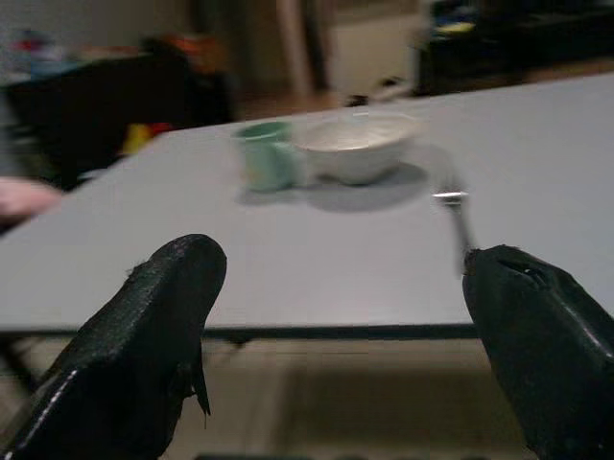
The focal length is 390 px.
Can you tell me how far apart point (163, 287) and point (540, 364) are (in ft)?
0.23

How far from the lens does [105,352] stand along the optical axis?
5.8 centimetres

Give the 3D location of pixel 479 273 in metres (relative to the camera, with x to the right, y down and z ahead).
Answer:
(0.041, 0.011, 0.095)

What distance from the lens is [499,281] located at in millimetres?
86

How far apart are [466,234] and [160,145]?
68.3 cm

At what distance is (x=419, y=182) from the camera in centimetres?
48.3

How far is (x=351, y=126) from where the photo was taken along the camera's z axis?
1.866ft

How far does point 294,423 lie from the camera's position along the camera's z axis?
0.91 m

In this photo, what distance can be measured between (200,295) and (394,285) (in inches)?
10.44

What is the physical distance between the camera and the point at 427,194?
1.491 feet

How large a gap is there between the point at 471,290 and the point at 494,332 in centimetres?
1.5

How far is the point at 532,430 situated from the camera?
0.237ft

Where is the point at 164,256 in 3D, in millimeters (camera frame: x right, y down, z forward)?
(-31, 6, 82)

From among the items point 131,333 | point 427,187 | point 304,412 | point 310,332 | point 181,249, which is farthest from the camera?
point 304,412

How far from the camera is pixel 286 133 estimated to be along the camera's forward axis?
510 mm

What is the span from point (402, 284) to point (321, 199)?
0.618 feet

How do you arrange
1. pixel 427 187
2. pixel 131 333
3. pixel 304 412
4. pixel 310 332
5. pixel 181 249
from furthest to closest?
pixel 304 412, pixel 427 187, pixel 310 332, pixel 181 249, pixel 131 333

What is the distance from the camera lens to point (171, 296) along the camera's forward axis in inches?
2.86

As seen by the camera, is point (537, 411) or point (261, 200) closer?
point (537, 411)

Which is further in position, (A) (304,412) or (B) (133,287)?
(A) (304,412)

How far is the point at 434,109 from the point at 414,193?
1.350ft

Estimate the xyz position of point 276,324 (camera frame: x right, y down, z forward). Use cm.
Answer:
(-2.7, 7.6, 31.2)

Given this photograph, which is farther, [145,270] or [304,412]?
[304,412]
